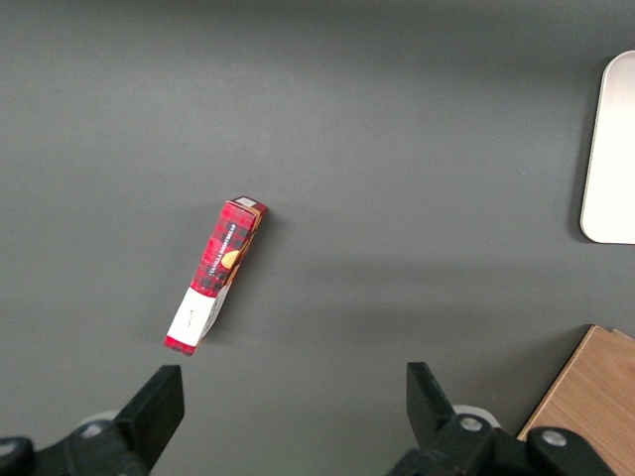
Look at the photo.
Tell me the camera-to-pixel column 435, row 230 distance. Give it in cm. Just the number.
55.9
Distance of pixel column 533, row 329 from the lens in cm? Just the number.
58.9
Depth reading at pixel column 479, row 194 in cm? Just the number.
55.1
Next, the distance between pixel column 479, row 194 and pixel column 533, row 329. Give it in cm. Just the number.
22.9
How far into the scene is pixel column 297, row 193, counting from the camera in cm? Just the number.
54.7
